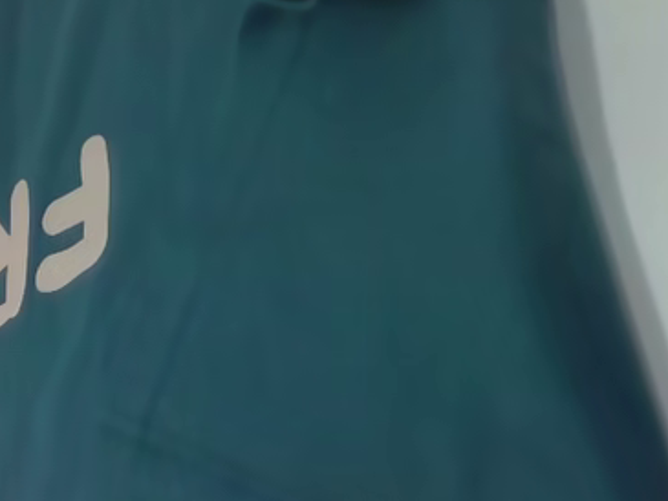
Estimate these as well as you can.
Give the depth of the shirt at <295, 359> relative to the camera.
28.6 cm.
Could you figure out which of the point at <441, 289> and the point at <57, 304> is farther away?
The point at <57, 304>.
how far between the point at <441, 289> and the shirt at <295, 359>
4.6 cm.
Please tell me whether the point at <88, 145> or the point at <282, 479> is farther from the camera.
The point at <88, 145>.
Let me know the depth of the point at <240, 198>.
31.6 cm.
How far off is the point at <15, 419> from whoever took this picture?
34.8 cm.
